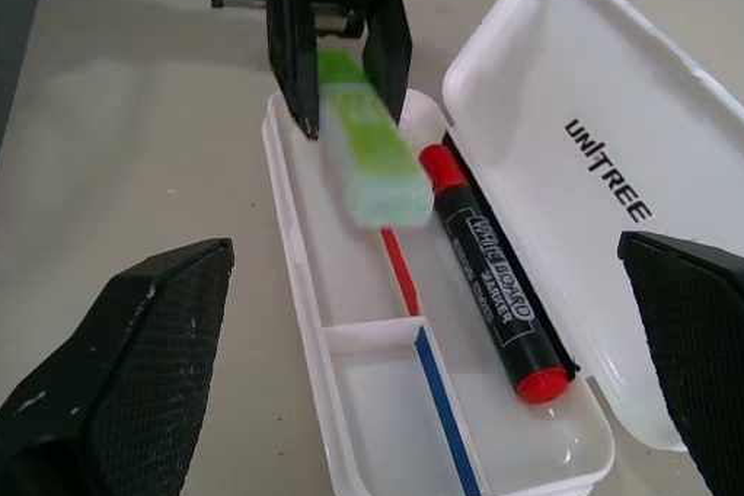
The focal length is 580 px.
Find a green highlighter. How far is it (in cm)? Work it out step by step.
Position in the image: (367, 146)
Edge pixels: (326, 155), (396, 127)
Apparent size = √((396 - 326)² + (155 - 127)²) = 75 px
True size ≈ 2.6 cm
Distance = focal length · true size / apparent size = 580 · 2.6 / 75 = 20.1 cm
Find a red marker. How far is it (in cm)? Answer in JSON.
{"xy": [492, 314], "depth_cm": 21.3}
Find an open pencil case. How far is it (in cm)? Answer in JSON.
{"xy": [358, 357], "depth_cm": 20.1}
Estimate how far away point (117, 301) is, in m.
0.069
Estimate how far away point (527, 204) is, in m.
0.246
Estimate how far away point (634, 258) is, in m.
0.096
